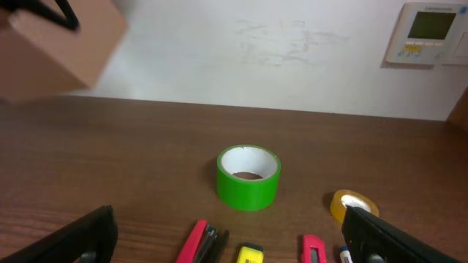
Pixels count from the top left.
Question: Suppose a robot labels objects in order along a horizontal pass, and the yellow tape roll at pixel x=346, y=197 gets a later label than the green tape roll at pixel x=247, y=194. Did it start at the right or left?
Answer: left

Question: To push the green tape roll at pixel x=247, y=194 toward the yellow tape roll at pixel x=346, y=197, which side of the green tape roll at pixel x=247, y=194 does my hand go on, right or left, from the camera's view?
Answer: left

